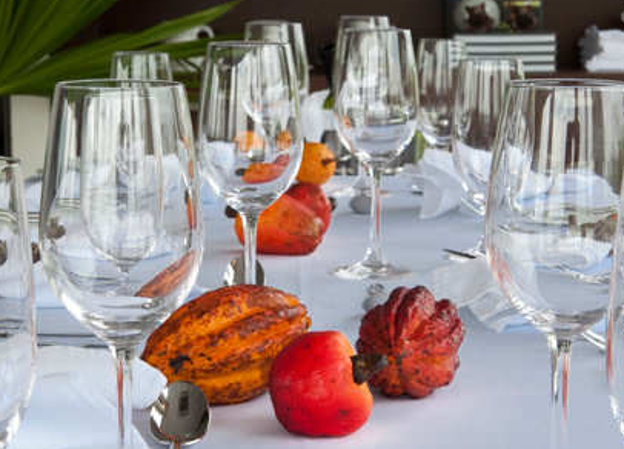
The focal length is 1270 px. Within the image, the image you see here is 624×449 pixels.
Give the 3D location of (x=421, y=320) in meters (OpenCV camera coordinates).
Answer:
(0.07, 0.06, 0.82)

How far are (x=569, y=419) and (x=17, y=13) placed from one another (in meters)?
1.95

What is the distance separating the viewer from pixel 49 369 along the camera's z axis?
784 mm

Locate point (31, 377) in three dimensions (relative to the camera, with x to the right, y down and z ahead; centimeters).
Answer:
(-12, 7, 54)

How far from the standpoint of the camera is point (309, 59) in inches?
124

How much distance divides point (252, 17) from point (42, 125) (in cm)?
60

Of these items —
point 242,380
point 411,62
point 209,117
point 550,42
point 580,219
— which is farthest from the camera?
point 550,42

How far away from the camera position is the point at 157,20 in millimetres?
3201

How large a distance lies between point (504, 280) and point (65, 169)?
0.23 metres

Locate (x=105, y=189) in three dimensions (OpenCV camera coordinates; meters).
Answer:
(-0.10, -0.02, 0.61)

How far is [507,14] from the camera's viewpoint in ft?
10.4

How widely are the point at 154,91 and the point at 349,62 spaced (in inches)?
26.3

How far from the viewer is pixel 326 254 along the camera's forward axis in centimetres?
132

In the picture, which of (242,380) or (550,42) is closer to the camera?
(242,380)

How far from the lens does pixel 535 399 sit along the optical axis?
837 millimetres

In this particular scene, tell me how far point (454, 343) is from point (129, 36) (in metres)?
1.79

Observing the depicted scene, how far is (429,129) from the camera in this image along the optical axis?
1.52 metres

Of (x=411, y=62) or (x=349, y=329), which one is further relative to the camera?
(x=411, y=62)

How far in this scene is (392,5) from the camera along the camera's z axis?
3221mm

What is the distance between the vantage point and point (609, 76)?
2918mm

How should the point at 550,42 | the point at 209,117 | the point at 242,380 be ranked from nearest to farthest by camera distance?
1. the point at 242,380
2. the point at 209,117
3. the point at 550,42

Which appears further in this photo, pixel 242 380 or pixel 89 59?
pixel 89 59

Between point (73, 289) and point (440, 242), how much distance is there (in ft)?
2.64
